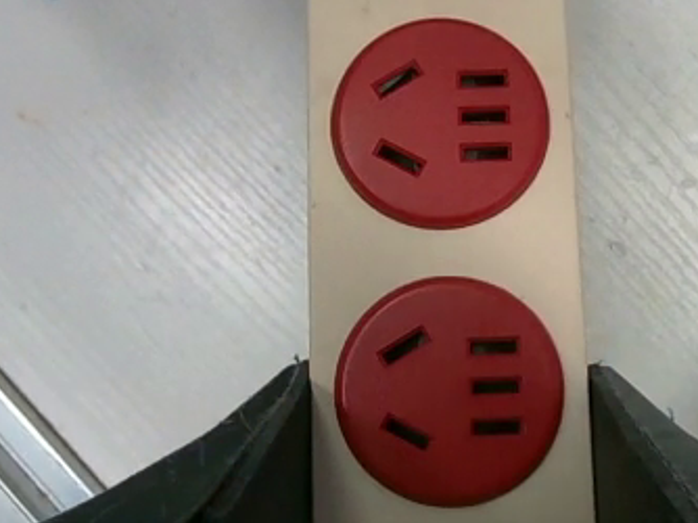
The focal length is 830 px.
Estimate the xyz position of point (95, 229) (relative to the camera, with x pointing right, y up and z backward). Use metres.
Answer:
(-0.070, 0.009, -0.241)

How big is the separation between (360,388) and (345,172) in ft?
0.115

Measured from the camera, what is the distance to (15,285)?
0.246m

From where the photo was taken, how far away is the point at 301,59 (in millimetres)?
229

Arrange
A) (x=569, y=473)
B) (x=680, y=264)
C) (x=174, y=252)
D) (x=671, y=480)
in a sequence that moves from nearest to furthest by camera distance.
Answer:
(x=671, y=480) → (x=569, y=473) → (x=680, y=264) → (x=174, y=252)

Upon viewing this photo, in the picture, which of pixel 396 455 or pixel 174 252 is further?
pixel 174 252

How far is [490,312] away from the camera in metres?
0.129

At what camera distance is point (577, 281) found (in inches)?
5.14

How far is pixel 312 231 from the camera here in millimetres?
137

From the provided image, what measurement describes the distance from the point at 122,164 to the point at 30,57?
41 millimetres

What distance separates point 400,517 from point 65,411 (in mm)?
142

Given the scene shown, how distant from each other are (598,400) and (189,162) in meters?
0.148

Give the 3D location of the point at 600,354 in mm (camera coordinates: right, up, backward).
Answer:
(66, -24, -208)

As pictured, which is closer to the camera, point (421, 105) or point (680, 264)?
point (421, 105)

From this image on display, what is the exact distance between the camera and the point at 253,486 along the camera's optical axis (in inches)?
3.69

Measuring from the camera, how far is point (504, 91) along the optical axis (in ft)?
0.444

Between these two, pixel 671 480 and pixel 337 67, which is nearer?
pixel 671 480

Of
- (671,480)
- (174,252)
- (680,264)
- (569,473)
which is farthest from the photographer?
(174,252)

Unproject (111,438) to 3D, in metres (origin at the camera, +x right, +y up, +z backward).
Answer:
(-0.065, -0.049, -0.238)

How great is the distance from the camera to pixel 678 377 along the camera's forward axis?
0.668 ft

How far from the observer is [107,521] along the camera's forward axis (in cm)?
8.2

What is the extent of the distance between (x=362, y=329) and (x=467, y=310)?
0.055 ft
